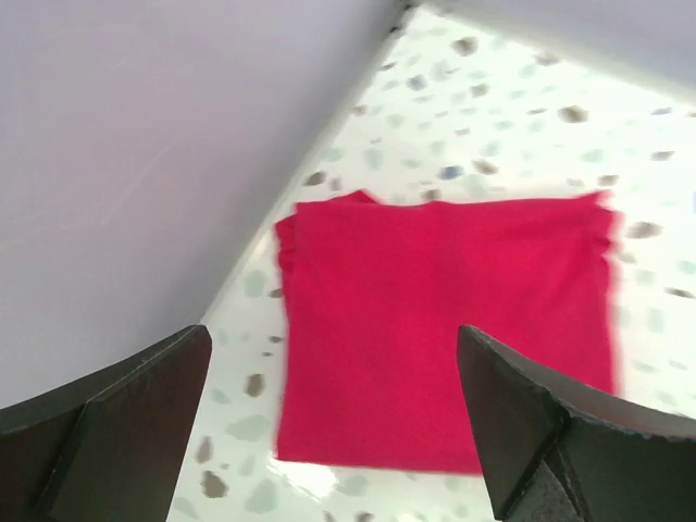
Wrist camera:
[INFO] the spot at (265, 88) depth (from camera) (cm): 31
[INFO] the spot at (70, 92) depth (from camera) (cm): 19
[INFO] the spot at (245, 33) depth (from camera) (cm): 27
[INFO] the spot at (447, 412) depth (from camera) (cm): 32
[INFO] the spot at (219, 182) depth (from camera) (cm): 32
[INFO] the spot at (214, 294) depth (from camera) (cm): 36
